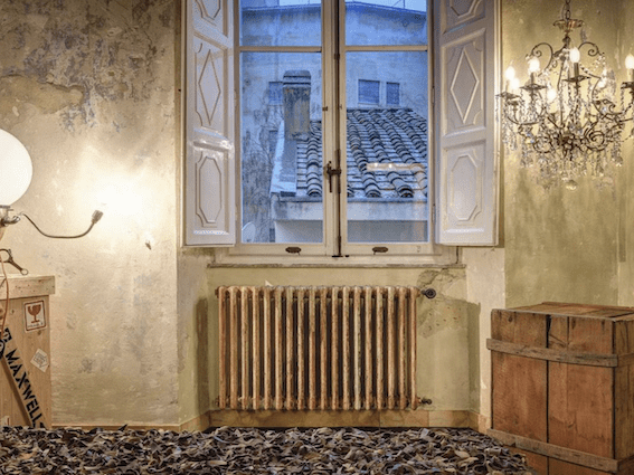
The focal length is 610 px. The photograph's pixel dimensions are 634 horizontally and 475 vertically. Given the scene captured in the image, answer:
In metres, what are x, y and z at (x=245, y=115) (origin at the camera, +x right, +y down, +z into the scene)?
(-0.47, -0.81, 4.02)

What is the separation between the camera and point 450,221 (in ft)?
12.4

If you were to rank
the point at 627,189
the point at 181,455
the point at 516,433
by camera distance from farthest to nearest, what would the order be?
the point at 627,189 > the point at 516,433 > the point at 181,455

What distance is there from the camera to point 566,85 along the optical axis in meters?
3.14

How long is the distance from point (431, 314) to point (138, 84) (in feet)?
7.38

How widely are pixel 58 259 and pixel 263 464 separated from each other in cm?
243

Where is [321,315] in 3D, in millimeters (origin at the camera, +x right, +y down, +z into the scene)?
(26, 474, 3694)

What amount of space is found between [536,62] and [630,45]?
1.09 metres

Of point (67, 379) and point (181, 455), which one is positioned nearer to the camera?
point (181, 455)

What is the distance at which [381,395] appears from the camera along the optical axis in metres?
3.71

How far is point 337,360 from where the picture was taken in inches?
146

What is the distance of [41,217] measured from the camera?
3.49 metres

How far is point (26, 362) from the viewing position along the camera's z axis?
9.24 feet

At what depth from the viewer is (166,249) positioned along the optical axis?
347 cm

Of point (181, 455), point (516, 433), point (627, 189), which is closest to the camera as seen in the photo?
point (181, 455)

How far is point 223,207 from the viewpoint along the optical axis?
12.3ft

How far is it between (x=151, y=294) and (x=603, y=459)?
238 cm

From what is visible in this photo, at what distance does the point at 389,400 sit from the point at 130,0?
2.80m

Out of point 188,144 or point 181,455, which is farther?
point 188,144

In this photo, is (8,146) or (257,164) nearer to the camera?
(8,146)

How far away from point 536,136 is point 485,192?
27.0 inches

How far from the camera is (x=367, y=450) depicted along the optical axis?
1.62 metres

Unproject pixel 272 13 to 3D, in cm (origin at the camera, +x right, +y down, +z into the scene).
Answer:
(-30, -149, 404)
